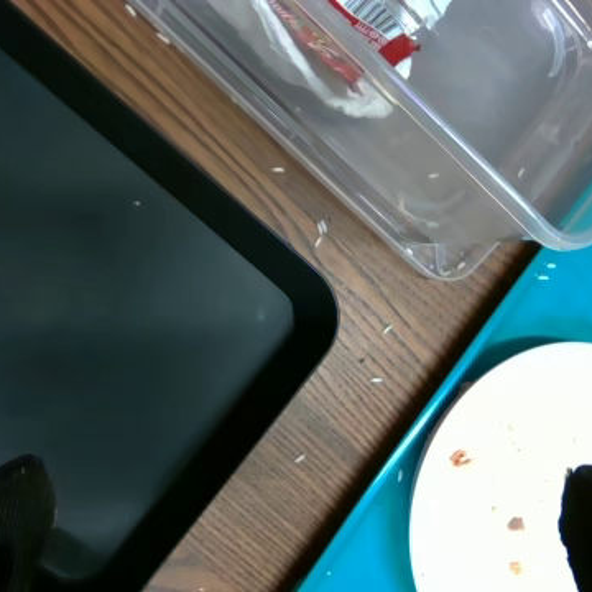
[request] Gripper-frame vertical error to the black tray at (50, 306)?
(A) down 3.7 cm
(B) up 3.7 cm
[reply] (A)
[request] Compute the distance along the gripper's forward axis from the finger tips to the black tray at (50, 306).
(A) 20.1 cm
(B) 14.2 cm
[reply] (B)
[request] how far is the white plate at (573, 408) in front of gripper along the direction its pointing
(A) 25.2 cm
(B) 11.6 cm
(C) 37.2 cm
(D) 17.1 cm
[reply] (D)
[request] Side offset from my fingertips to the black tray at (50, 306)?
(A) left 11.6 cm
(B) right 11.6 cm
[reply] (A)
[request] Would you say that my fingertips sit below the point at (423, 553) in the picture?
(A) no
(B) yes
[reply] (A)
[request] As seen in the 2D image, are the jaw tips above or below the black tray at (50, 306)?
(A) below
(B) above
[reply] (A)
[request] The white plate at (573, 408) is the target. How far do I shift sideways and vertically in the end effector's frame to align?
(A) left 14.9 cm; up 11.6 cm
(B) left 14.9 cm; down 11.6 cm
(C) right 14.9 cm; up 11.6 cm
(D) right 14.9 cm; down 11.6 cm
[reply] (D)
